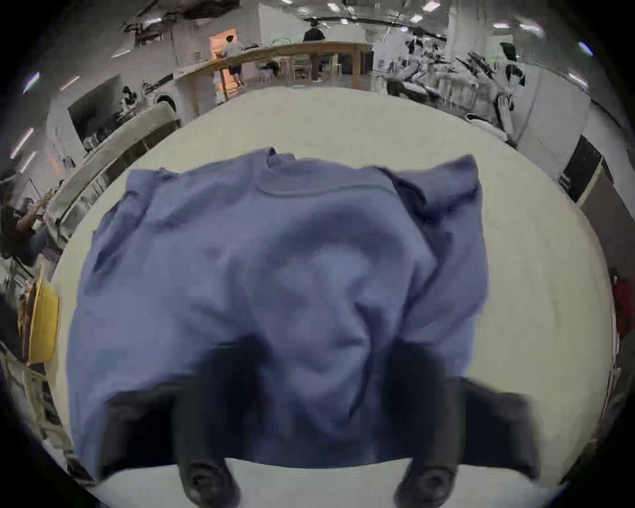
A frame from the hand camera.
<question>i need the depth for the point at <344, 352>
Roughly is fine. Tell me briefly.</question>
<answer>Close to 5 inches.</answer>
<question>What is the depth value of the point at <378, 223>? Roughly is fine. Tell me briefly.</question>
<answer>5 inches, roughly.</answer>
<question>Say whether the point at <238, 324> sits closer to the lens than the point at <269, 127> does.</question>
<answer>yes</answer>
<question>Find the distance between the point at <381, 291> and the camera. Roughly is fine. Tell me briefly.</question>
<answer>Approximately 5 inches.</answer>
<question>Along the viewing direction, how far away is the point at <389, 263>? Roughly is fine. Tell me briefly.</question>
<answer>I'd estimate 5 inches.</answer>
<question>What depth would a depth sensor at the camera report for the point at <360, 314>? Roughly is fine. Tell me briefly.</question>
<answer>Approximately 5 inches.</answer>
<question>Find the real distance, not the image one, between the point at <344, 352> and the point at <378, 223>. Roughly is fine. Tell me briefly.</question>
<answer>They're about 4 inches apart.</answer>
